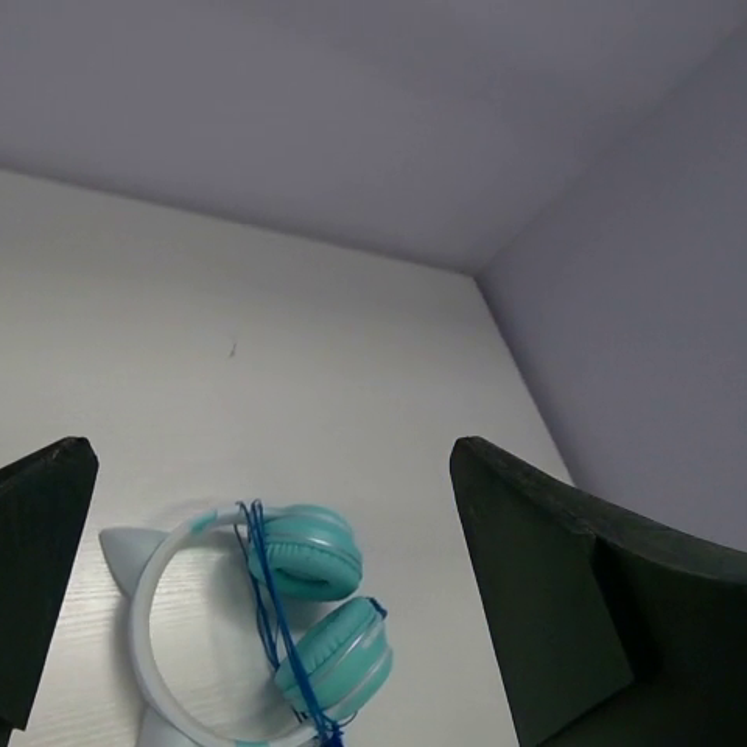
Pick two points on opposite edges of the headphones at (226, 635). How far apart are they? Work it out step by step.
Physical span ~ 17.3 cm
Edge pixels: (130, 653), (380, 607)
Span in the image = sqrt((380 - 130)**2 + (653 - 607)**2) = 254 px
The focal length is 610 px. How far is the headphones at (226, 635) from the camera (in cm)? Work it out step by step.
Depth = focal length * physical span / span in the image = 610 * 17.3 / 254 = 41.5 cm
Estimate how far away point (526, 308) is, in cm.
86.6
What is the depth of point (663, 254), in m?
0.710
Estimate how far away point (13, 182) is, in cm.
57.6
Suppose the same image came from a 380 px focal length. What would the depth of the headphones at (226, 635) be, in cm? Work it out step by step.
Depth = focal length * physical span / span in the image = 380 * 17.3 / 254 = 25.9 cm
